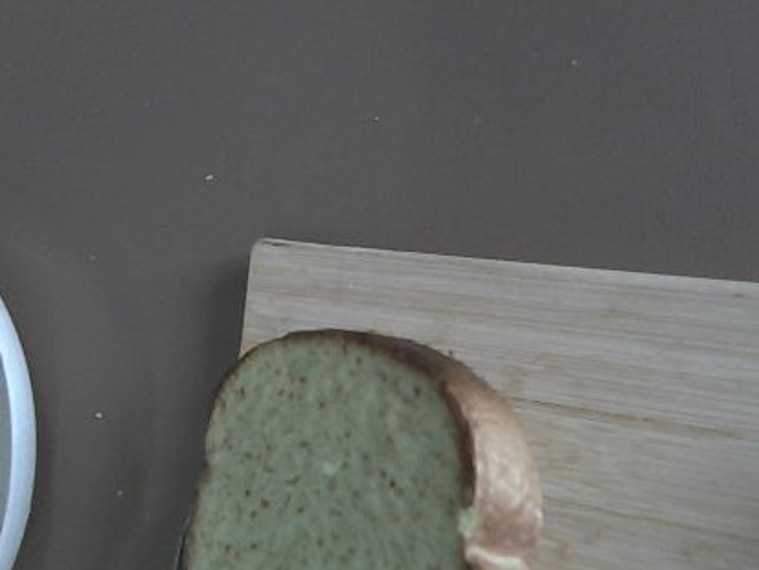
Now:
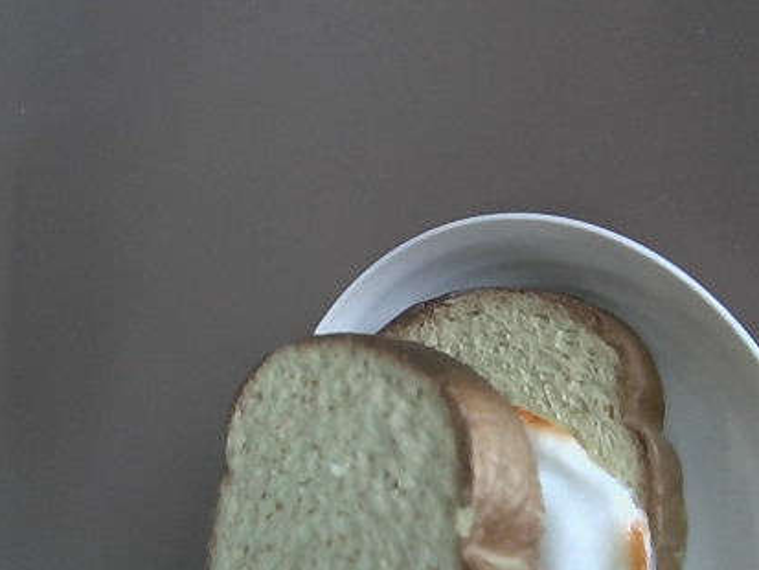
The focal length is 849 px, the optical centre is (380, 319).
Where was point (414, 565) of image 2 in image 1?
moved
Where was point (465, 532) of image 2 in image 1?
moved
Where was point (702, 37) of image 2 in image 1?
[9, 70]
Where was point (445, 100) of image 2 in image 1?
out of view
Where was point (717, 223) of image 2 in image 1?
[9, 206]
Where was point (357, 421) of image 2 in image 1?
moved
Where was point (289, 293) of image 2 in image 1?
out of view
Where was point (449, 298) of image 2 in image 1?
out of view
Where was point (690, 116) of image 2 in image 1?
out of view
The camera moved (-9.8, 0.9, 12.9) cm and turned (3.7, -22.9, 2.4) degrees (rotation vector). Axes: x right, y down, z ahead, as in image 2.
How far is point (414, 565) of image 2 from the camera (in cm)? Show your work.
In image 1: it moved, so can't triangulate
Depth ≈ 13.2 cm
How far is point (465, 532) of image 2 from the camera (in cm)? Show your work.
In image 1: it moved, so can't triangulate
Depth ≈ 12.6 cm
